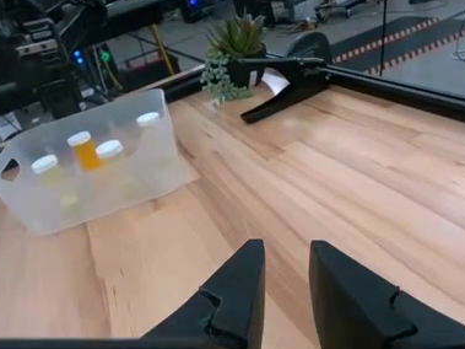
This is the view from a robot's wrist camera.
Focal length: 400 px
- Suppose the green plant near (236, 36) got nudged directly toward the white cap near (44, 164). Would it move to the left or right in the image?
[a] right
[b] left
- [b] left
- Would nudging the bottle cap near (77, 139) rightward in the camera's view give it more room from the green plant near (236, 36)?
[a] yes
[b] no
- [b] no
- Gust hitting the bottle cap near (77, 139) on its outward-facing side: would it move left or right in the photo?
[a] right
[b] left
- [a] right
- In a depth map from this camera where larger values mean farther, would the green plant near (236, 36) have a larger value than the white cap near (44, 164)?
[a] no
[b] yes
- [b] yes
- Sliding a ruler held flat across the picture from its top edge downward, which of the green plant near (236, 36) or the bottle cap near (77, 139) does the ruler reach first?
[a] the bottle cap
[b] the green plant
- [b] the green plant
